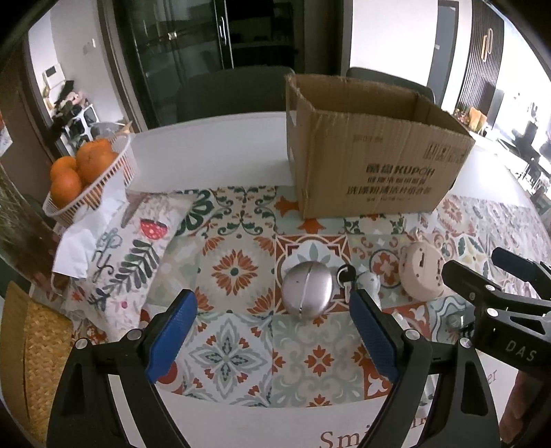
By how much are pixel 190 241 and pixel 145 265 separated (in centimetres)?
7.4

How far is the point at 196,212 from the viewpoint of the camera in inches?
11.67

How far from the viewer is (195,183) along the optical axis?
33.5 cm

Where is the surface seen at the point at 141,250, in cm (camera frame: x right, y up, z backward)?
(-15.1, -1.8, -20.9)

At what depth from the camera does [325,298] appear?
0.19 meters

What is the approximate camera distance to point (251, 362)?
0.596 feet

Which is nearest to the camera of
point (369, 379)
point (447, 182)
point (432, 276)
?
point (369, 379)

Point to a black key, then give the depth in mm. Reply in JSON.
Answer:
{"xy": [346, 276], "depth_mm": 223}

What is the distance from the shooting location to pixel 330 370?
0.564 feet

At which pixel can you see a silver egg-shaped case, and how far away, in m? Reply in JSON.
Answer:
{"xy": [307, 290], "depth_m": 0.195}

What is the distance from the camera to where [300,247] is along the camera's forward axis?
25.4cm

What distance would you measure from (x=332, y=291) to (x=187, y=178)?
0.985ft

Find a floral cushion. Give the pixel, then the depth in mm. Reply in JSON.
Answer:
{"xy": [127, 255], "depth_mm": 195}

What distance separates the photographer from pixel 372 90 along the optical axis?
240mm

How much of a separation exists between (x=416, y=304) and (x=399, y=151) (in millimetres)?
175

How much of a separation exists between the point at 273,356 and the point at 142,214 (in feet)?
0.71

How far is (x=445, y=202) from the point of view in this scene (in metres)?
0.29

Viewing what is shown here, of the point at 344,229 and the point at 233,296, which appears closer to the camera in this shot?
the point at 233,296

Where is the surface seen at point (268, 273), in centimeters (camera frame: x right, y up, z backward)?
(-0.5, -4.4, -23.7)

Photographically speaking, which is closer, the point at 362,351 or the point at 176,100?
the point at 362,351
